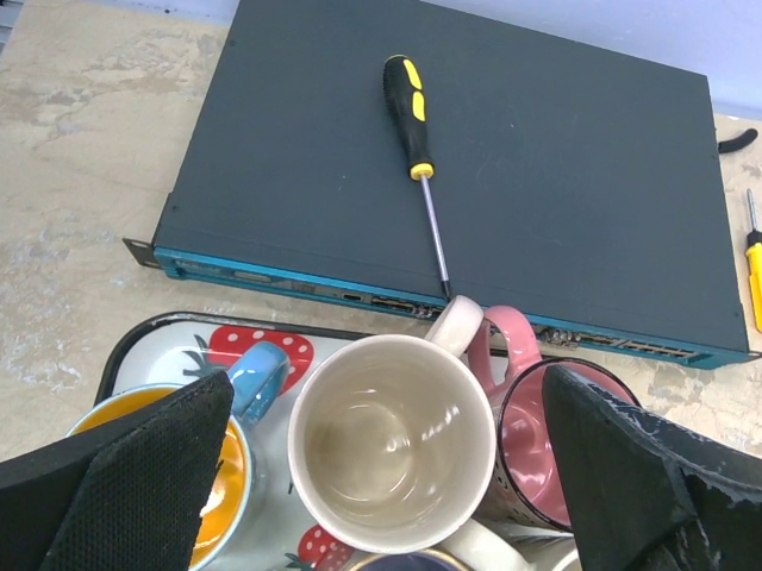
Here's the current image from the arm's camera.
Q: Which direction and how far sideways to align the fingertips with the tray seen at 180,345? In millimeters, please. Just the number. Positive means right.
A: -153
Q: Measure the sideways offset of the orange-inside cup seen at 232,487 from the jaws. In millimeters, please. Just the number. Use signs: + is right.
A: -75
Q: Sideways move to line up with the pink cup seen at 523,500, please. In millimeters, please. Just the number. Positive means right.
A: 57
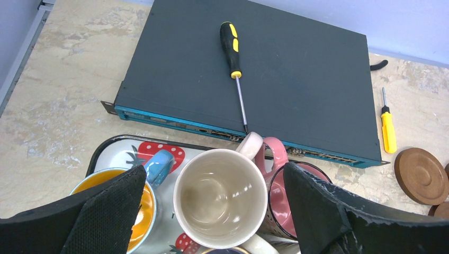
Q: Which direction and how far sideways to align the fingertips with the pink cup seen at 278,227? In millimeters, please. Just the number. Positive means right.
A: 59
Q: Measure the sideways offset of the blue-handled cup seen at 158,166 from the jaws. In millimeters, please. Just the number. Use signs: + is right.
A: -70
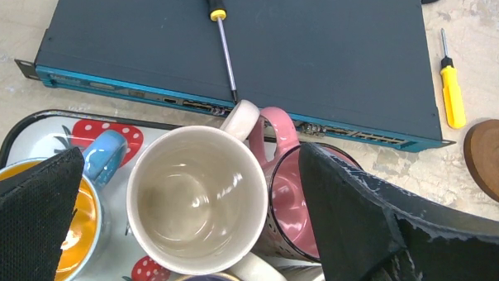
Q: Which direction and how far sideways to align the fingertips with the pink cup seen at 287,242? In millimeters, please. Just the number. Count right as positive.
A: 60
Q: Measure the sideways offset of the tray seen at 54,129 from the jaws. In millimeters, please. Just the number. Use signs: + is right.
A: -150
